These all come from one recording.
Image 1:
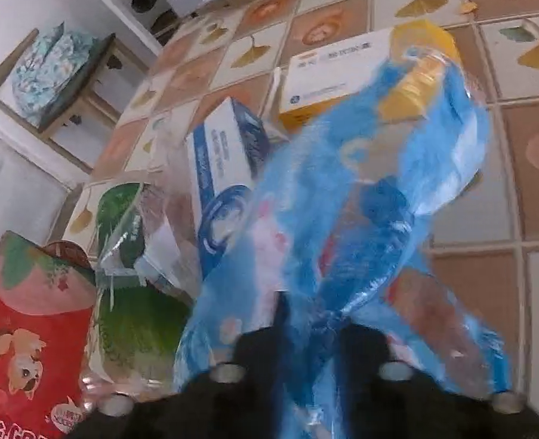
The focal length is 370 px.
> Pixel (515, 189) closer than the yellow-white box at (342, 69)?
yes
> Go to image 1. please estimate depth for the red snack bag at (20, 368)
0.217 metres
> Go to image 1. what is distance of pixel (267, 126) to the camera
0.307 metres
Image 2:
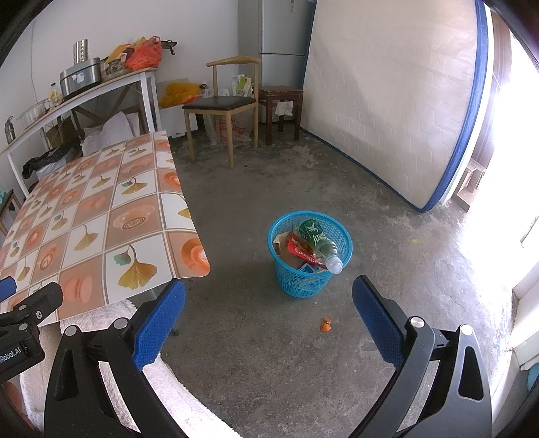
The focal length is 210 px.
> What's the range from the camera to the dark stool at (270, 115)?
1.425 metres
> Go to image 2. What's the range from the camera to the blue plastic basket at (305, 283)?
0.572 metres
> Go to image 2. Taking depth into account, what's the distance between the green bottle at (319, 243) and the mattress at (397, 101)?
1.159 metres
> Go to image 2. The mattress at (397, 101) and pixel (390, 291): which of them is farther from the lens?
the mattress at (397, 101)
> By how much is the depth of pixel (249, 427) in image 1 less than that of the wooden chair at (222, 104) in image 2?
1.051 metres
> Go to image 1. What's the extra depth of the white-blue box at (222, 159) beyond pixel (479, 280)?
0.059 metres
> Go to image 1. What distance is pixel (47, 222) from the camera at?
1.630 metres
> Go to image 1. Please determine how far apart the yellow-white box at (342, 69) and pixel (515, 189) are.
0.144 metres
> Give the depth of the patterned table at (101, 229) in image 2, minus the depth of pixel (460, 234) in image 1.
0.068 metres
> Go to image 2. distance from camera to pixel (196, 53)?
1.640 metres
